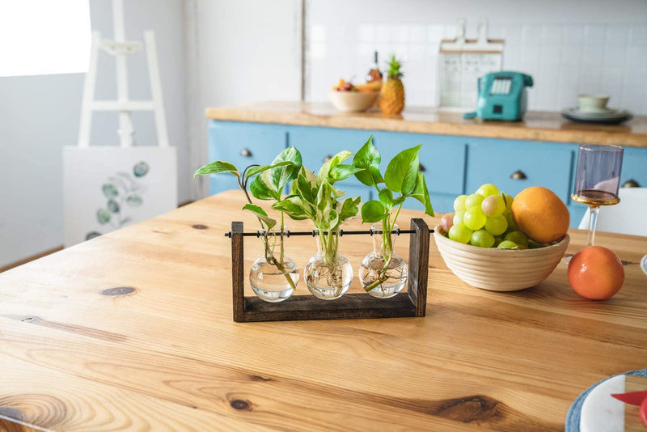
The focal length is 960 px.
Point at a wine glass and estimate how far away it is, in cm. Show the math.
Location: (598, 180)
Edges: (589, 245), (602, 146)
Apparent span = sqrt((602 - 589)^2 + (245 - 146)^2) = 100 px
Actual span ≈ 16.9 cm
Depth = focal length * actual span / apparent span = 960 * 16.9 / 100 = 162.2 cm
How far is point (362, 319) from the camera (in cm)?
148.7
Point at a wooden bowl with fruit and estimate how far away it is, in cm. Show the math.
Location: (503, 238)
Edges: (437, 246), (568, 228)
Apparent span = sqrt((568 - 437)^2 + (246 - 228)^2) = 132 px
Actual span ≈ 21.3 cm
Depth = focal length * actual span / apparent span = 960 * 21.3 / 132 = 154.9 cm
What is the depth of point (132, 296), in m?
1.550
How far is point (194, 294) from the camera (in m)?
1.563
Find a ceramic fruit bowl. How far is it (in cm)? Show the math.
Location: (500, 264)
Edges: (443, 259), (556, 265)
Apparent span = sqrt((556 - 443)^2 + (265 - 259)^2) = 113 px
Actual span ≈ 18.3 cm
Depth = focal length * actual span / apparent span = 960 * 18.3 / 113 = 155.5 cm
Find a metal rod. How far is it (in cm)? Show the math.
Location: (341, 233)
Edges: (225, 235), (432, 231)
Apparent span = sqrt((432 - 225)^2 + (235 - 231)^2) = 207 px
Actual span ≈ 31.1 cm
Depth = focal length * actual span / apparent span = 960 * 31.1 / 207 = 144.2 cm
